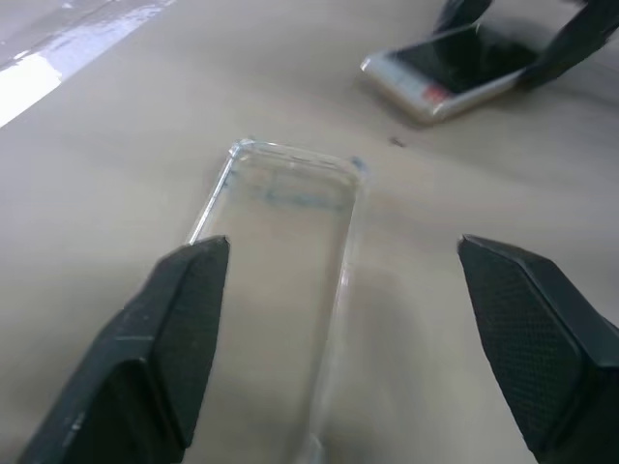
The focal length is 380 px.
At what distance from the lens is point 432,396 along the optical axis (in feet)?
0.351

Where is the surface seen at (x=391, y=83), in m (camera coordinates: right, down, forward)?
(0.041, -0.076, 0.192)

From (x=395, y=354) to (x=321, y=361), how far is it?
2.3cm

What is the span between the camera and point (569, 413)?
61mm

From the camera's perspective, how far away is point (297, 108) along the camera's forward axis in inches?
7.28

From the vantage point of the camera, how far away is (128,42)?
0.214 m

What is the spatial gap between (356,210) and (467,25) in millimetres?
164

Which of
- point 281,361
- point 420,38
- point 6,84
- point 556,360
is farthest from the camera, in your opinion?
point 420,38

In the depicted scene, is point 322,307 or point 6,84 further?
point 6,84

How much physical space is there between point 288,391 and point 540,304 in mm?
70

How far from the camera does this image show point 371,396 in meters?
0.108

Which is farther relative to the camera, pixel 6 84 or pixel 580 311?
pixel 6 84

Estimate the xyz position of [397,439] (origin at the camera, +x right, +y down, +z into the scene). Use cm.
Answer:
(2.3, 5.5, 10.1)

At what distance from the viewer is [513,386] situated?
2.93 inches

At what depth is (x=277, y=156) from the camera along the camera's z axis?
0.541ft

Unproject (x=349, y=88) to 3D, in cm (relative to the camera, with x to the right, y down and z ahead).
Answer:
(2.1, -7.6, 20.0)

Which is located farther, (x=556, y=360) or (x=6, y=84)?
(x=6, y=84)

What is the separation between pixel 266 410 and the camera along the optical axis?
103 mm

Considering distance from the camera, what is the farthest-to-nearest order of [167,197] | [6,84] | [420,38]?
[420,38] > [6,84] > [167,197]

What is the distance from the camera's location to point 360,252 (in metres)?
0.139

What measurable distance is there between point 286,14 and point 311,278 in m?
0.190

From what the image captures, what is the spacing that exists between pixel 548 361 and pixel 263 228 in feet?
0.329

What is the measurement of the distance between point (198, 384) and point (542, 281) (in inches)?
2.66
